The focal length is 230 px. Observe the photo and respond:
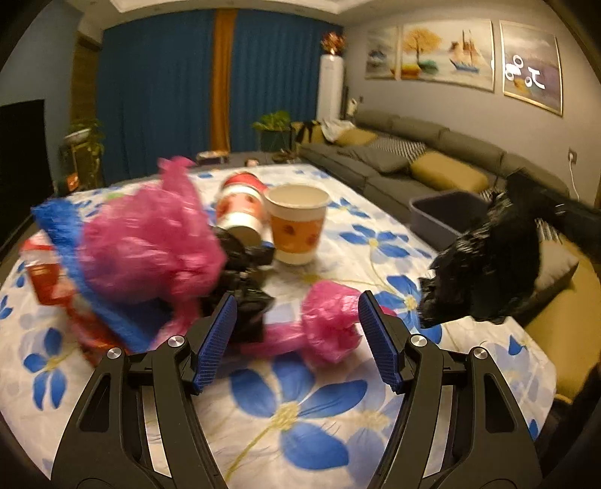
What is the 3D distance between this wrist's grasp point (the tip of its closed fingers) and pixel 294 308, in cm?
8.1

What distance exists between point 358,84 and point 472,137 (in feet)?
6.421

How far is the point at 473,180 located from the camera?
4.005 ft

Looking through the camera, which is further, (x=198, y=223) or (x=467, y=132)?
(x=467, y=132)

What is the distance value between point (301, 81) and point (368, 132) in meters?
1.446

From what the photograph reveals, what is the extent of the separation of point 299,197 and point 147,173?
3.270 m

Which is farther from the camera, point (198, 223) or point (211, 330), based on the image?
point (198, 223)

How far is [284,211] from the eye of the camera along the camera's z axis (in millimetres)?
229

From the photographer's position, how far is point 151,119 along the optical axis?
226.8 centimetres

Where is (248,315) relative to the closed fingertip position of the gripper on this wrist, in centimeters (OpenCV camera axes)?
(-3.3, 1.6, 1.5)

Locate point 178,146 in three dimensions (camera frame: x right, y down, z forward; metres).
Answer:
(-1.607, -1.269, 2.633)

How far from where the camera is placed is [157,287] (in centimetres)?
11.9

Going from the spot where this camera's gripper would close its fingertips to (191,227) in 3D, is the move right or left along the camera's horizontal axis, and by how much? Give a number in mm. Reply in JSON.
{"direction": "left", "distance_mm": 68}

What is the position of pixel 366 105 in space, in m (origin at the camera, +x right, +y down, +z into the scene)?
(0.941, -1.827, 2.652)

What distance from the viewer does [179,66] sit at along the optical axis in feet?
6.700

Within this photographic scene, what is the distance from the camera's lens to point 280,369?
0.500 ft

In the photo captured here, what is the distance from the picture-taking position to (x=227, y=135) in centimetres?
283.7

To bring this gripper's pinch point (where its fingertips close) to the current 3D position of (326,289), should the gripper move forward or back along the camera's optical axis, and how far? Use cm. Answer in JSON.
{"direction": "forward", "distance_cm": 3.1}

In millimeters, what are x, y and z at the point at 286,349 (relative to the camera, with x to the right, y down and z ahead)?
(-8, 80, 155)

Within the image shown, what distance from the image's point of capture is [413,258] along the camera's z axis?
11.20 inches

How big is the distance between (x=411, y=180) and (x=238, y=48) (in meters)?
2.775

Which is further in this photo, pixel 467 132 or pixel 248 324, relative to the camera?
pixel 467 132

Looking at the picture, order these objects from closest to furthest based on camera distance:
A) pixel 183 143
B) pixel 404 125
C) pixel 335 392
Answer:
pixel 335 392
pixel 404 125
pixel 183 143

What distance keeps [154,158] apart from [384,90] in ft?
10.328

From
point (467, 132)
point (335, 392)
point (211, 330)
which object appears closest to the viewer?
point (211, 330)

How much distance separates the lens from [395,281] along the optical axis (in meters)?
0.244

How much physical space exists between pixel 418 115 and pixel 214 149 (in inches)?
103.31
